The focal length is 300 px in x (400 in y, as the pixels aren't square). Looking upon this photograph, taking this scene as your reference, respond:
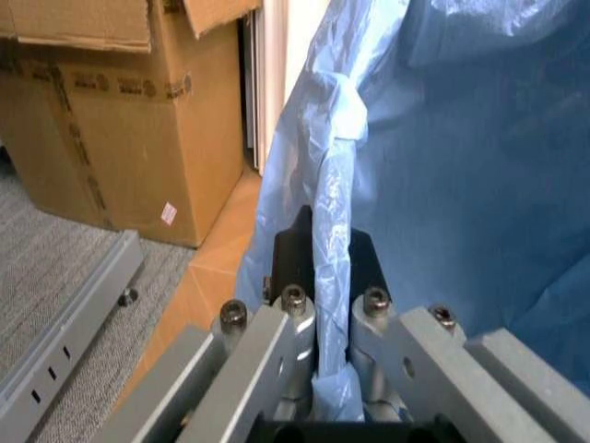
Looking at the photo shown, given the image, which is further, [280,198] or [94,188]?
[94,188]

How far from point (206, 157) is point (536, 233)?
69.1 cm

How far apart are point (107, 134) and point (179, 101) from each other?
19.1 centimetres

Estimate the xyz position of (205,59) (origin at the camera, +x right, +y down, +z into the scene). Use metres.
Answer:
(-0.203, -0.282, 0.685)

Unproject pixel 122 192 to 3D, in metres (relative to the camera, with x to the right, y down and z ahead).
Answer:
(-0.424, -0.054, 0.732)

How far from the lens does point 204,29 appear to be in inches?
21.92

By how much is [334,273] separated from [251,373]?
3.6cm

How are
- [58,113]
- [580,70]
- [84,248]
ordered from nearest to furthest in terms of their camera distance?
[580,70], [58,113], [84,248]

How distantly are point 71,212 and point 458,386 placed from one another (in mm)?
990

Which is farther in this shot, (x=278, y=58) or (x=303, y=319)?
(x=278, y=58)

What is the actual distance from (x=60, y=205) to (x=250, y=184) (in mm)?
534

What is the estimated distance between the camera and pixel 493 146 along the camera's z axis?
0.18m

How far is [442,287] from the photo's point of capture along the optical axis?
0.727 feet

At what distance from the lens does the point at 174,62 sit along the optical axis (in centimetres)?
58.3

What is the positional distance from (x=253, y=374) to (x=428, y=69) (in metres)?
0.14

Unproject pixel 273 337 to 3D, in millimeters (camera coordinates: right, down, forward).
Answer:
(-5, 23, 78)

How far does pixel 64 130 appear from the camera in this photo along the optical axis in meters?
0.68

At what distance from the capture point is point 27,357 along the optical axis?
465mm

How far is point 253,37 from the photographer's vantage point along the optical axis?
0.83m

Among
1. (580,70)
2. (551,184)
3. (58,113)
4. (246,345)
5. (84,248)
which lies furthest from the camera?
(84,248)

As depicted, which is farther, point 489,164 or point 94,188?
point 94,188

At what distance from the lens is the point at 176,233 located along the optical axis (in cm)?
75.8

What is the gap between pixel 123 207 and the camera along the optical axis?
75.3 centimetres
